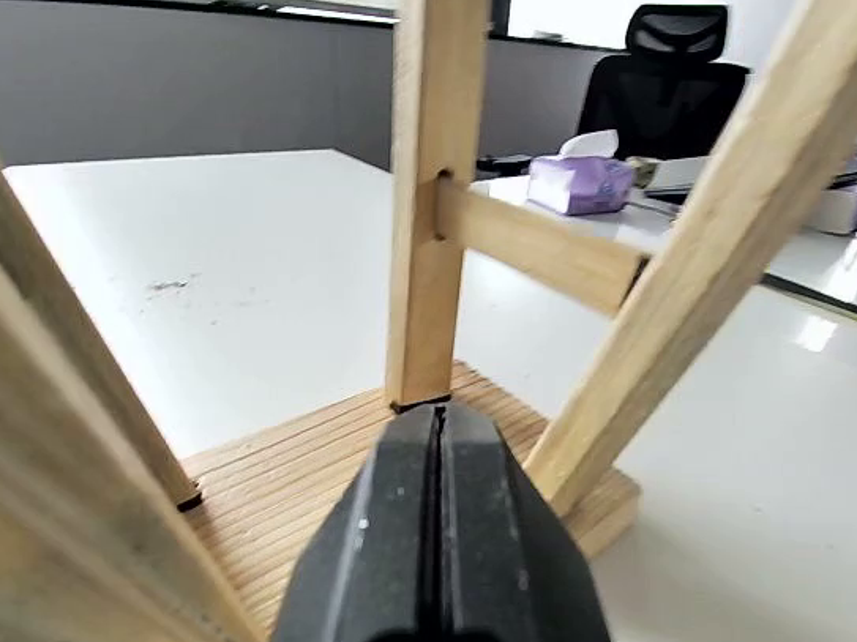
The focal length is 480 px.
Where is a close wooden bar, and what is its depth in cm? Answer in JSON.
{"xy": [788, 138], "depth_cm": 10.5}
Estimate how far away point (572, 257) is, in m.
0.167
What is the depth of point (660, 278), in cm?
13.3
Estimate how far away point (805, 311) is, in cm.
46.8
